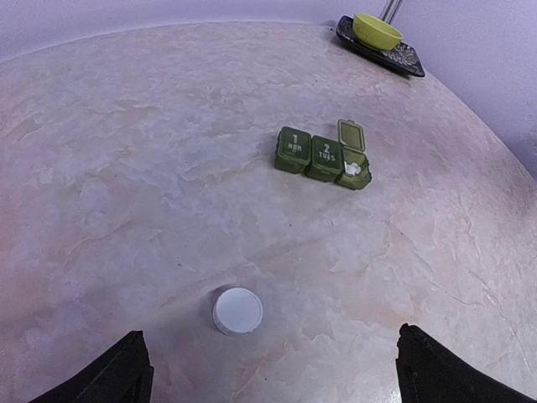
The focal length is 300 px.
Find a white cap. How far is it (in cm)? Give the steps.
Pixel: (237, 311)
Endpoints: (212, 311), (263, 311)
Size in pixels = 263 − 212 = 51 px
Physical size ≈ 3.1 cm
Depth = focal length × physical size / size in pixels = 300 × 3.1 / 51 = 18.2 cm
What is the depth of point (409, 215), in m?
0.274
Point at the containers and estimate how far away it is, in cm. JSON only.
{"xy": [315, 156], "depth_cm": 25.1}
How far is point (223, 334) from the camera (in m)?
0.169
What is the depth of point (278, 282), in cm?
20.0
